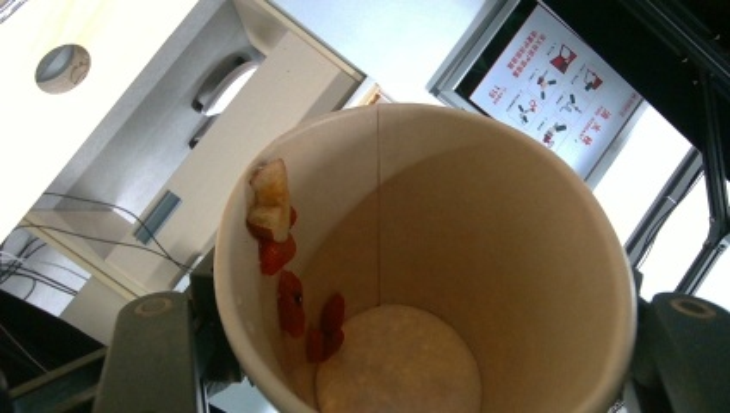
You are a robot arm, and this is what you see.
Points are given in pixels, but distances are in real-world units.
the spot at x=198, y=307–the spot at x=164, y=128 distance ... 1.95 m.
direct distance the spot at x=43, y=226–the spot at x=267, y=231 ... 1.70 m.
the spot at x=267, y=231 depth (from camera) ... 0.08 m.
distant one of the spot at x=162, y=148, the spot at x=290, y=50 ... The spot at x=162, y=148.
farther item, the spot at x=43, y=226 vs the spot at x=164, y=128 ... The spot at x=164, y=128.
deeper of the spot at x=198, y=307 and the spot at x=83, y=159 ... The spot at x=83, y=159.
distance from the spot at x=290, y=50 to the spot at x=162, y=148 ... 0.89 m.
